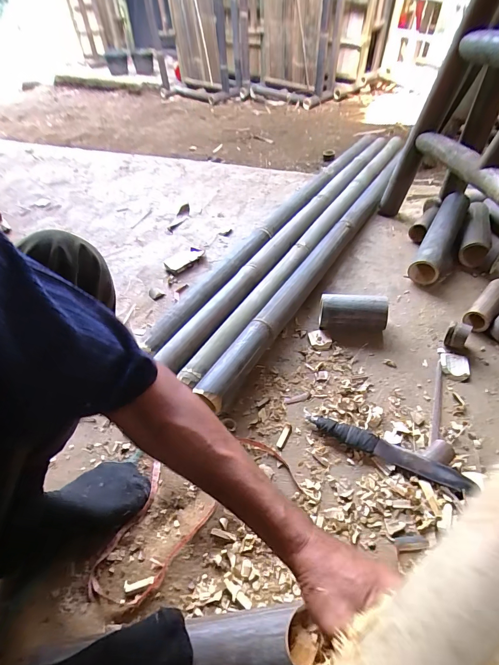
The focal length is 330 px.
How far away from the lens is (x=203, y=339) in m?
0.690

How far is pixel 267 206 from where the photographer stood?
46.67 inches

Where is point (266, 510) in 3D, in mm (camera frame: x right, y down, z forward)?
(16, 166, 309)

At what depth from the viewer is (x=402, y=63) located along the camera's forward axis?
83.96 inches

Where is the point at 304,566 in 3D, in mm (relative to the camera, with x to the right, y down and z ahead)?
(48, 202, 287)

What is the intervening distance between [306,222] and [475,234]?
467 millimetres

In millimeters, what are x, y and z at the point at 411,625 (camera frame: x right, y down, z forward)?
(78, 141, 159)

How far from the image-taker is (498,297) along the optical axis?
2.338ft

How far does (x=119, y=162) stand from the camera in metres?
1.541

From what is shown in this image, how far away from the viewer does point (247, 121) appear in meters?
2.079

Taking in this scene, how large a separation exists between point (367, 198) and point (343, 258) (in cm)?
28.6

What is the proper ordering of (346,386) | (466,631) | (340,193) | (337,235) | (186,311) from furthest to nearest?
(340,193) → (337,235) → (186,311) → (346,386) → (466,631)

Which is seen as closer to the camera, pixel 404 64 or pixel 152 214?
pixel 152 214

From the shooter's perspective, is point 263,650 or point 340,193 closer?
point 263,650

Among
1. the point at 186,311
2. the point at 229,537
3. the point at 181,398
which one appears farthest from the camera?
the point at 186,311

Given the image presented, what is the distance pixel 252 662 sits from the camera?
35.3 cm

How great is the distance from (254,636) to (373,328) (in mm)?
557

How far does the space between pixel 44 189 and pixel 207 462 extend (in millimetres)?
1457

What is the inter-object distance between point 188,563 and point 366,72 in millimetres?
2853

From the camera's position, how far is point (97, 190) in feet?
4.358

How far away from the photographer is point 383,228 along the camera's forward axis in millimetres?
1036

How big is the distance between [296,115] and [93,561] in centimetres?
245.1

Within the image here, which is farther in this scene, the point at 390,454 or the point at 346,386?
the point at 346,386
